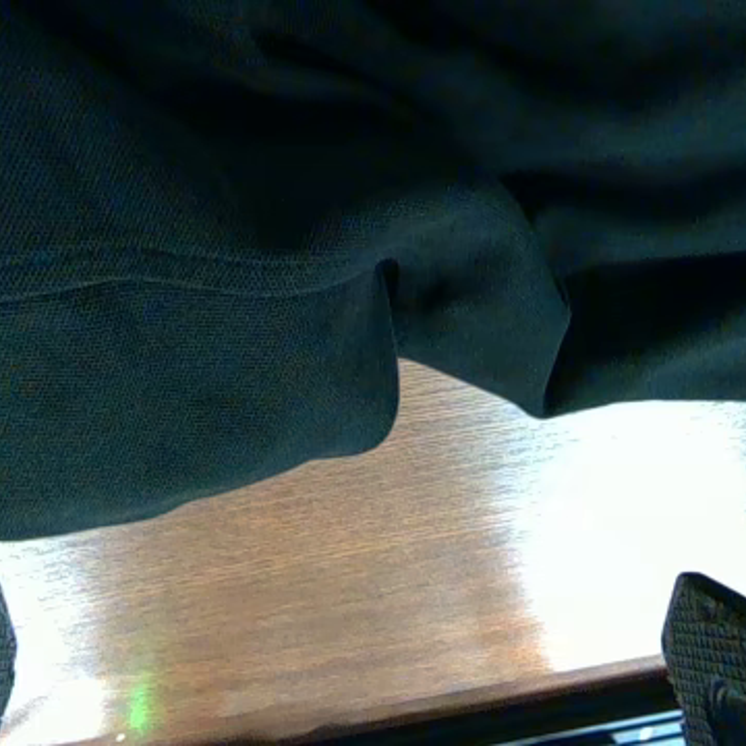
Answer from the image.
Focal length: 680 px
The gap between the jaw tips and the dark fabric seen at x=127, y=214 is about 9.1 centimetres.
